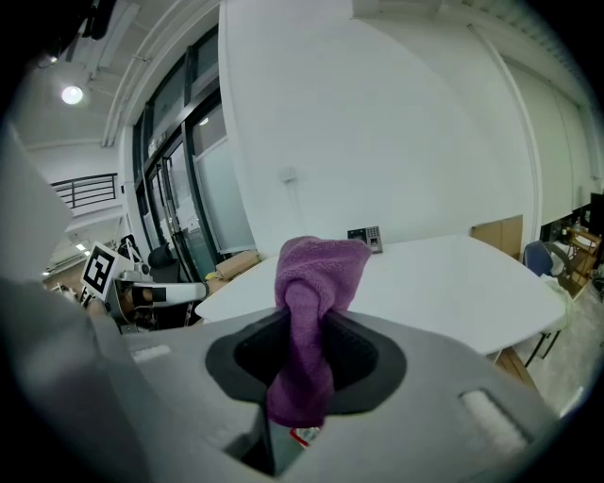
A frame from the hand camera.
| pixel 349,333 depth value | 7.0 centimeters |
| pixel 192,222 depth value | 164.1 centimeters |
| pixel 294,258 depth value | 11.2 centimeters |
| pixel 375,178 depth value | 70.4 centimeters |
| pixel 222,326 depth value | 6.6 centimeters |
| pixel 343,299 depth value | 10.5 centimeters |
